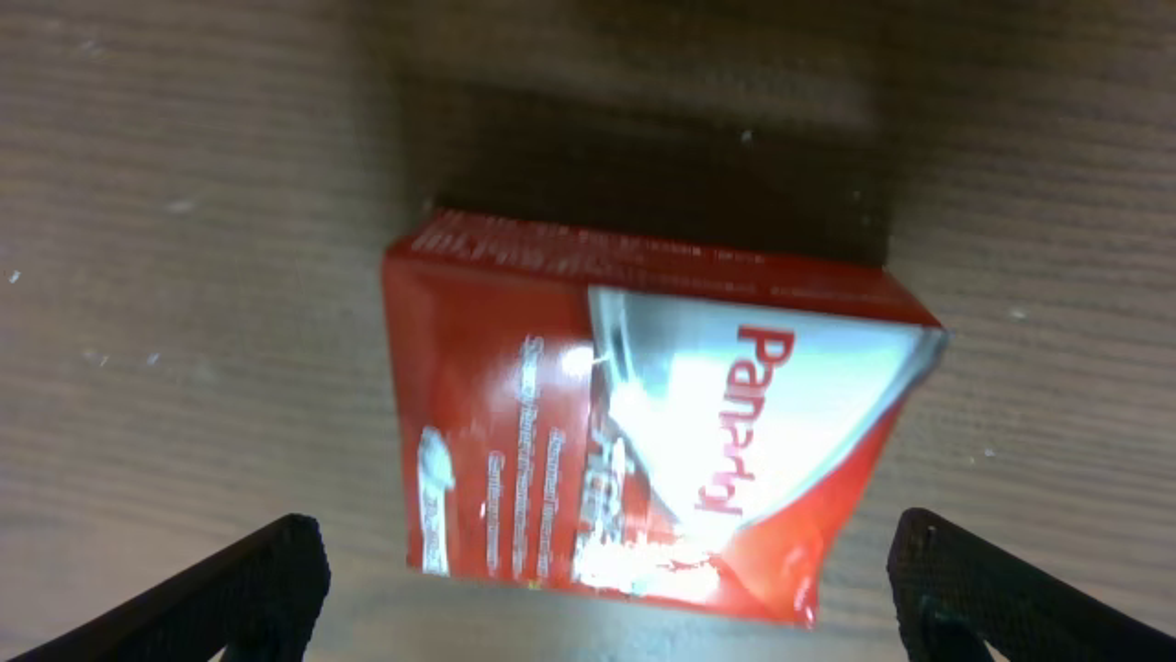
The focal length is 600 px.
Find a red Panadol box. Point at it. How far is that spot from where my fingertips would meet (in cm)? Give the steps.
Where the fingertips would meet: at (586, 543), depth: about 9.5 cm
Red Panadol box: at (655, 385), depth: about 9.1 cm
Forward = object depth - fingertip depth = 9.1 - 9.5 = -0.4 cm
Right of the fingertips: about 1.1 cm
Down from the fingertips: about -2.6 cm
Distance = sqrt(forward^2 + right^2 + down^2) = sqrt((-0.4)^2 + 1.1^2 + (-2.6)^2) = 2.9 cm
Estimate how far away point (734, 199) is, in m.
0.11
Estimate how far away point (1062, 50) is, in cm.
9.4
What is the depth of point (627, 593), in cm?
12.0
